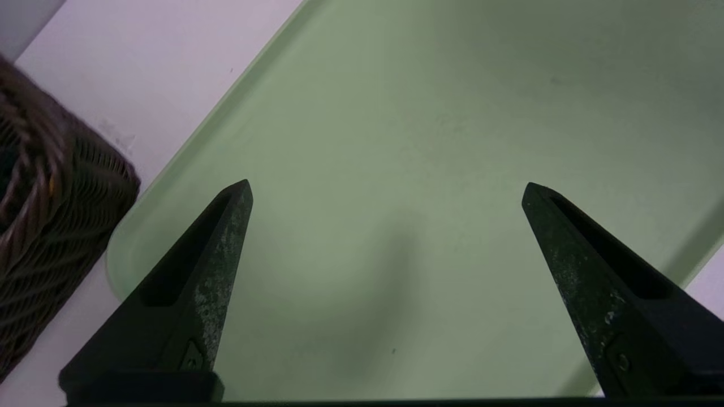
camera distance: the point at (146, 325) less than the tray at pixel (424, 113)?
yes

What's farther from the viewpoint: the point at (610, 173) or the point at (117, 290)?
the point at (117, 290)

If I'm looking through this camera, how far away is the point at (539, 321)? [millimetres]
198 millimetres

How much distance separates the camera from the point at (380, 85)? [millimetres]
228 millimetres

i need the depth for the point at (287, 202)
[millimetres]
229 millimetres

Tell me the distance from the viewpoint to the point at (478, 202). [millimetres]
211 millimetres

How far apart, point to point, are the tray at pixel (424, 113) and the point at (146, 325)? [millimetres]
189 millimetres

